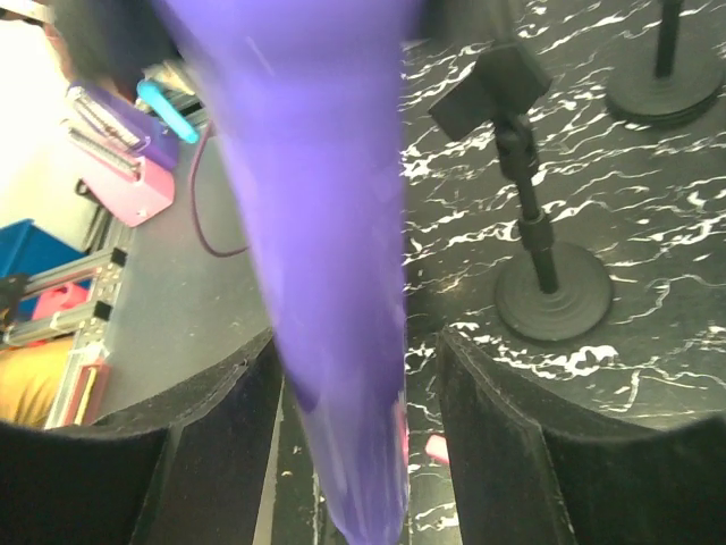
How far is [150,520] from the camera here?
0.198 ft

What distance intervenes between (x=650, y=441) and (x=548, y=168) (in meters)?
0.514

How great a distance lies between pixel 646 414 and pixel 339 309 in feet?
1.210

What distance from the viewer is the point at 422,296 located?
50.5cm

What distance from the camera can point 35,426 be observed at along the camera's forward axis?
33.31 inches

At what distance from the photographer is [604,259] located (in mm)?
431

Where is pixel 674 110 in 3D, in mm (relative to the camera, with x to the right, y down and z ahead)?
(318, -170, 450)

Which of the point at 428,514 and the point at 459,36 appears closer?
the point at 459,36

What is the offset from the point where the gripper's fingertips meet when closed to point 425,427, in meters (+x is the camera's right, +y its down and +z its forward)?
(0.063, 0.129, 0.290)

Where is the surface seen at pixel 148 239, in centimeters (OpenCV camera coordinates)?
(-40.0, -7.1, 82.1)

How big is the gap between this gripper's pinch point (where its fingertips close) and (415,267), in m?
0.384

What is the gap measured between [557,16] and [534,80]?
1.679 feet

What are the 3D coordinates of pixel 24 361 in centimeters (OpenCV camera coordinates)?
(-64.6, 16.1, 83.6)

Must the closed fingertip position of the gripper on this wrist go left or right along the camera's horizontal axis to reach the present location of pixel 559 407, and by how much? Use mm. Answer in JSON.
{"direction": "right", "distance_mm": 38}

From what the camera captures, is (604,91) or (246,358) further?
(604,91)

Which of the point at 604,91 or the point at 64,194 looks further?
the point at 64,194

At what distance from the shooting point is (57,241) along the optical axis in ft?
6.228

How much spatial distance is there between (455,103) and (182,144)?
813 mm

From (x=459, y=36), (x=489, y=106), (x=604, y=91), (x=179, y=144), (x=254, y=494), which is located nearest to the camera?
(x=459, y=36)

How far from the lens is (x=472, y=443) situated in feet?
0.329

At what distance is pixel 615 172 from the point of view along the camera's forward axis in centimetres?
46.5

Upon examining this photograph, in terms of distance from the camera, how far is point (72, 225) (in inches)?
89.94

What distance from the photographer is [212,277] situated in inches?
27.02

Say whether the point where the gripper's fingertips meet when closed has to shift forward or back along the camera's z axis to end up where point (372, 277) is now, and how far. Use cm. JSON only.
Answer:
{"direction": "back", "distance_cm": 5.1}

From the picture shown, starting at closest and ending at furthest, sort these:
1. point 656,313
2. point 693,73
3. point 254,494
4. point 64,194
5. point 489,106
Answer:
point 254,494
point 489,106
point 656,313
point 693,73
point 64,194

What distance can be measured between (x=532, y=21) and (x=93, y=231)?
7.932 feet

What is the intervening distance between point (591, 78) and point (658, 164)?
150 mm
